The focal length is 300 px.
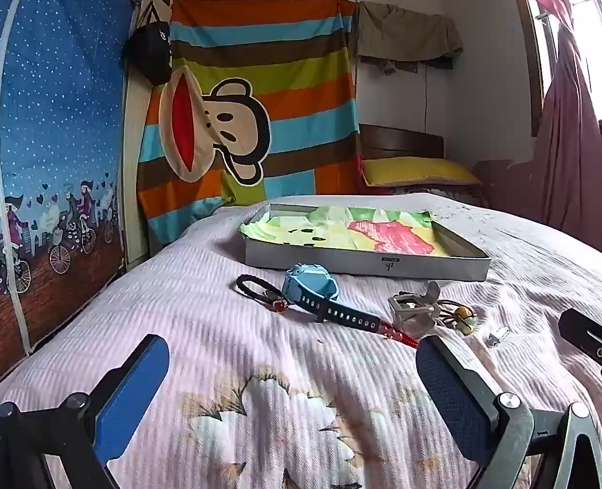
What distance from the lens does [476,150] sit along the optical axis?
155.2 cm

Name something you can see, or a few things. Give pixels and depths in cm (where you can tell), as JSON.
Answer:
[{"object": "striped monkey-face blanket", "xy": [248, 109], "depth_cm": 163.1}, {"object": "blue star-dotted fabric wardrobe", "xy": [8, 133]}, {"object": "wooden headboard", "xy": [399, 143], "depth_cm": 185.1}, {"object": "yellow pillow", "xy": [413, 170], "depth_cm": 144.2}, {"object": "bed", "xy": [211, 302], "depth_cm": 24.5}]

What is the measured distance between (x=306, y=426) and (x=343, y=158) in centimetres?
161.8

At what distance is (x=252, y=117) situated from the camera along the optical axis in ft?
5.377

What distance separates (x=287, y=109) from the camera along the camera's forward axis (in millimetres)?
1677

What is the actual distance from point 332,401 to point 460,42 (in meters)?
2.302

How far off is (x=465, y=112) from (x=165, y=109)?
1.854m

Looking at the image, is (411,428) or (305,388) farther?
(305,388)

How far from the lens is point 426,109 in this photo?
1.817m

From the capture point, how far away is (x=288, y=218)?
575 mm

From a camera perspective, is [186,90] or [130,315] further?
[186,90]

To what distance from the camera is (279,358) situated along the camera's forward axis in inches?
7.55

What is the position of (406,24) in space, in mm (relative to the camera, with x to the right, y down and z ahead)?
(749, -1541, 1565)

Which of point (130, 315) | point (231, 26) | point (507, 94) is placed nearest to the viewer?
point (130, 315)

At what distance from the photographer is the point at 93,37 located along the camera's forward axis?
693mm

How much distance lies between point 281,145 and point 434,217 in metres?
1.230

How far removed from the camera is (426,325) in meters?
0.243

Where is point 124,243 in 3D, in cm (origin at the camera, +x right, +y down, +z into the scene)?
(-87.0, -1.2, 128.3)
